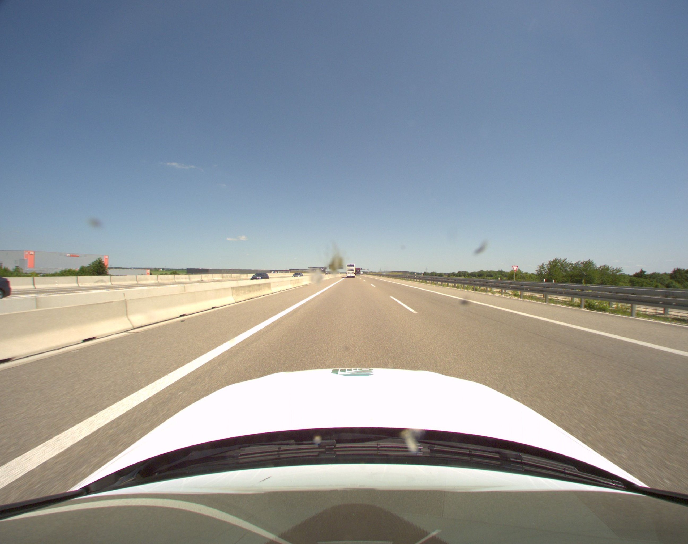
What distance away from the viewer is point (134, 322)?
7.15 meters

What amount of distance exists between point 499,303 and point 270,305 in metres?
10.8

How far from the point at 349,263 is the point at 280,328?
65445mm

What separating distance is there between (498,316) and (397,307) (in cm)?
372

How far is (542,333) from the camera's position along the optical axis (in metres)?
6.16

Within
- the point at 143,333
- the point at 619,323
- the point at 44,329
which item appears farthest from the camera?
the point at 619,323

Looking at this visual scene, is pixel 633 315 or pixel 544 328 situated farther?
pixel 633 315

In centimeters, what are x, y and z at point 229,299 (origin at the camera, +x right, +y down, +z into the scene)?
(-585, 142, 1264)

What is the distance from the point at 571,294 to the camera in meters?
11.3

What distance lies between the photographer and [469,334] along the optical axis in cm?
618

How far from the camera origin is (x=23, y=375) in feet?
12.8

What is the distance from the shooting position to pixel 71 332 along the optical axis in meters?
5.59

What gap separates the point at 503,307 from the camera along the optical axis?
1068cm

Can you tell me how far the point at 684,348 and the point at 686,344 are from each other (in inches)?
18.7

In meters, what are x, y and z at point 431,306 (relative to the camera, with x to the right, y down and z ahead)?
(3.63, 1.54, 11.23)

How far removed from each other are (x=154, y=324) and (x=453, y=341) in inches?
332

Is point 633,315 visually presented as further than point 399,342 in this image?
Yes

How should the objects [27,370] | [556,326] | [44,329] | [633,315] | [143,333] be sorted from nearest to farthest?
1. [27,370]
2. [44,329]
3. [143,333]
4. [556,326]
5. [633,315]

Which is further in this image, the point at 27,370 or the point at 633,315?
the point at 633,315

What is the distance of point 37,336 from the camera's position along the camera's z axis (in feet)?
16.5

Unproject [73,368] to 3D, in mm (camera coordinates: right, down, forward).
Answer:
(-4439, 1553, 4158)

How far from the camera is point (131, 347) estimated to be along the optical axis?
5.39m

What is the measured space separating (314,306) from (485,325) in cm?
709
